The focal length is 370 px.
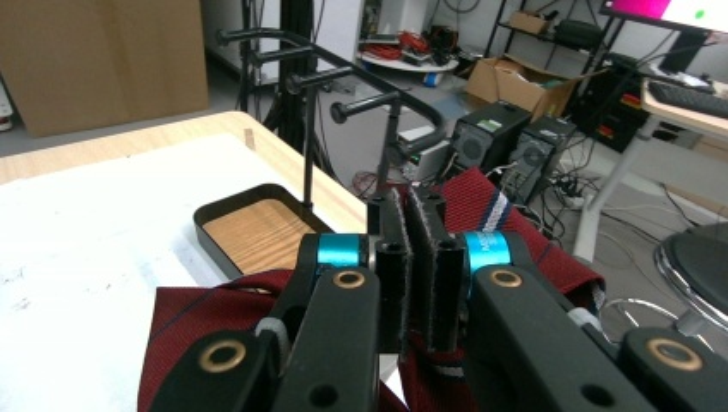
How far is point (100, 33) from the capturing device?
1.481 meters

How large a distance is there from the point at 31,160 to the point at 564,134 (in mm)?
1690

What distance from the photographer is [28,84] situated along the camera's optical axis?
4.694 ft

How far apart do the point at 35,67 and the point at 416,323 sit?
6.284ft

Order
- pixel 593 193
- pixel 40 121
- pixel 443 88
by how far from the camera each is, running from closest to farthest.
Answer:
1. pixel 40 121
2. pixel 593 193
3. pixel 443 88

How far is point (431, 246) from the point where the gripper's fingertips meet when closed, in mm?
34

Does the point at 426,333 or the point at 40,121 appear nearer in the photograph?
the point at 426,333

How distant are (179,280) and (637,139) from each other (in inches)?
65.08

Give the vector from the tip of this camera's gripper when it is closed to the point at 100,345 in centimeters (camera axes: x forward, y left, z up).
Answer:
(15.9, 20.1, -9.4)

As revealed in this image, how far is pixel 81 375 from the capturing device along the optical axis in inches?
10.01

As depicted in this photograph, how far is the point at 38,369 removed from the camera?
0.254 meters

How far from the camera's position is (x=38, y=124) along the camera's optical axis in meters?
1.520

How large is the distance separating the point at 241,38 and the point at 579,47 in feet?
9.475

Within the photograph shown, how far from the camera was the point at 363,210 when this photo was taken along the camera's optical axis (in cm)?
46.3

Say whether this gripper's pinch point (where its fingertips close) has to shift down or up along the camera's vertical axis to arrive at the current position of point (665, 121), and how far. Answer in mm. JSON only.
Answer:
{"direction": "up", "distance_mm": 246}

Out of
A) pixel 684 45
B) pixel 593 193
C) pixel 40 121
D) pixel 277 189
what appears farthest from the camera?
pixel 593 193

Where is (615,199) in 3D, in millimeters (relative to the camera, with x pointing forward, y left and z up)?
(1890, -1292, 35)

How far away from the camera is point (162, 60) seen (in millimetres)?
1676

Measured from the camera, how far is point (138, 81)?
1663 mm

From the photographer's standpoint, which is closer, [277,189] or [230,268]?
[230,268]

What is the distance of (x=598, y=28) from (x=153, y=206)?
2940 mm

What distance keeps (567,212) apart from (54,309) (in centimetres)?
187.1

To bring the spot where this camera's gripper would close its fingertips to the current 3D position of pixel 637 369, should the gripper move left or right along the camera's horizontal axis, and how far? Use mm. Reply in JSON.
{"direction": "right", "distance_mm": 30}

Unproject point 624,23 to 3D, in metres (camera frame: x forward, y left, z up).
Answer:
(2.495, -1.766, 1.242)

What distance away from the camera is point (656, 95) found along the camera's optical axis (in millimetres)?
1072

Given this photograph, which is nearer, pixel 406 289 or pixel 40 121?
pixel 406 289

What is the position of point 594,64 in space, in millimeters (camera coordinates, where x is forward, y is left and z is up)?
(2486, -1563, 959)
